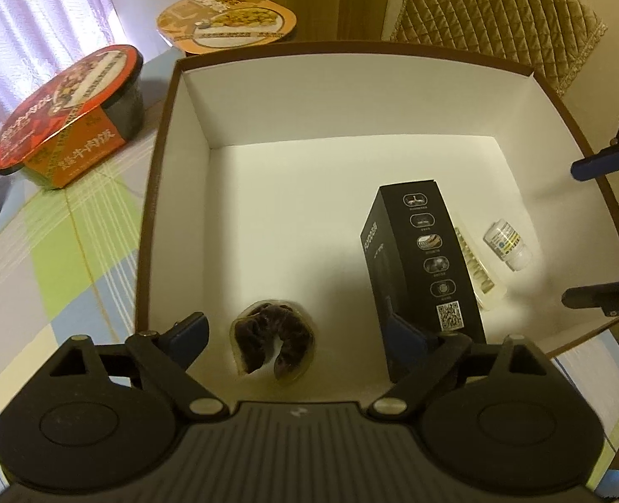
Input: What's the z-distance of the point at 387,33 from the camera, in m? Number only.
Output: 0.693
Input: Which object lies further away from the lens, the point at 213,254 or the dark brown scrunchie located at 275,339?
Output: point at 213,254
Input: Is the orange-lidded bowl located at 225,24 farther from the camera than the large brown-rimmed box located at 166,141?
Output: Yep
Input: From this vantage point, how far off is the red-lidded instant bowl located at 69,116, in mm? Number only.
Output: 213
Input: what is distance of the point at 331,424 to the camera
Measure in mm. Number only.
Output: 57
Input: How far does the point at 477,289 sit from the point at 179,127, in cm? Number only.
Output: 26.1
